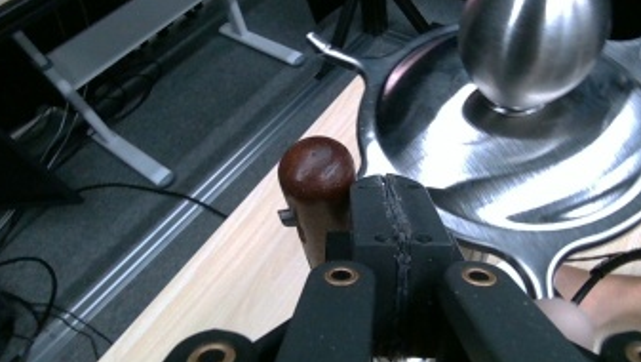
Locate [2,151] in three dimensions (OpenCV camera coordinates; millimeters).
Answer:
(-868, -81, 1185)

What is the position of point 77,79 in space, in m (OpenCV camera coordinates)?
(-0.873, -0.366, 1.542)

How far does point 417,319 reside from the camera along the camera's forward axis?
0.271ft

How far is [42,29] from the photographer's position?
4.931 ft

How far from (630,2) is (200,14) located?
1.85 m

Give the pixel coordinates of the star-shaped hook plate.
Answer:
(611, 178)

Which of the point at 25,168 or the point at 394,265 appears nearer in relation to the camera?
the point at 394,265

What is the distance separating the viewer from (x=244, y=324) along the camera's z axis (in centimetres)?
49.6

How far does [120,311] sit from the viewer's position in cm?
129.4

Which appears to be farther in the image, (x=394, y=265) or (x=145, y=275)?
(x=145, y=275)

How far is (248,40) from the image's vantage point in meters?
1.89

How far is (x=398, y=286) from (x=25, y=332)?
1.60 meters

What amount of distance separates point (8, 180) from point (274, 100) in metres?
0.91

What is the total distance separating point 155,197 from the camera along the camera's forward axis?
4.986 feet

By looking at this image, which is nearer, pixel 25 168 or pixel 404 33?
pixel 25 168

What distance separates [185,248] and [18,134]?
108.8 centimetres

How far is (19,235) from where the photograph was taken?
1.54 metres

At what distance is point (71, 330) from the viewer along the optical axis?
1285 millimetres
